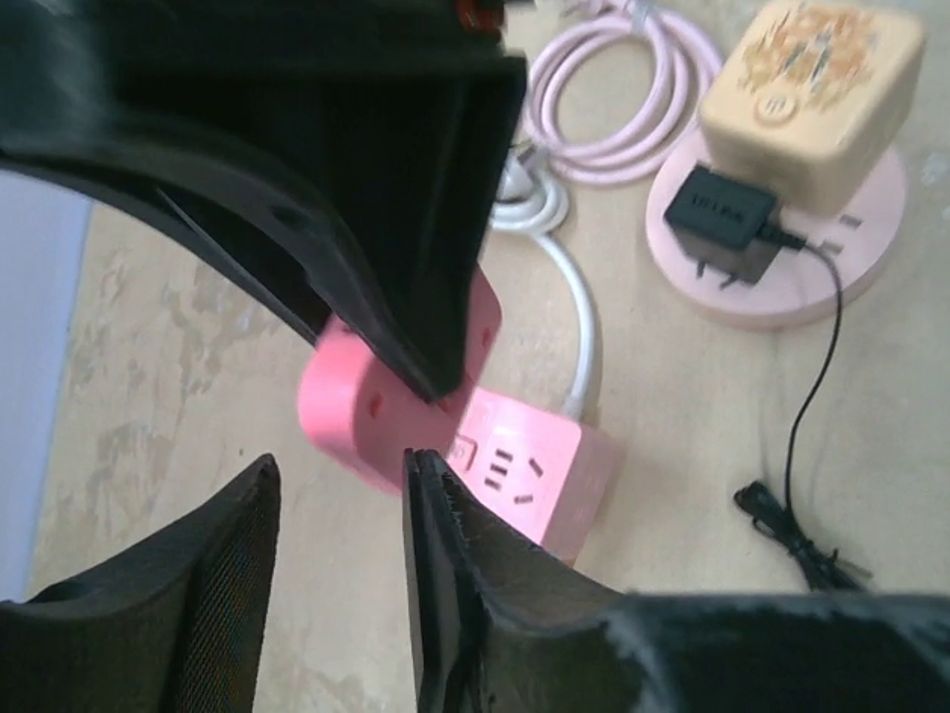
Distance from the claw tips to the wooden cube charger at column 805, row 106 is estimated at 0.213 metres.
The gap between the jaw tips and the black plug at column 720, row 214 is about 0.190 metres.
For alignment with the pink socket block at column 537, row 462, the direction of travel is right.
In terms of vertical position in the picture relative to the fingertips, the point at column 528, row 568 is further down.
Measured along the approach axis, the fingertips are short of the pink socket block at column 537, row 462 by 0.060 metres.
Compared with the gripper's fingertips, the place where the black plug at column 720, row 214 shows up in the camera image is higher.
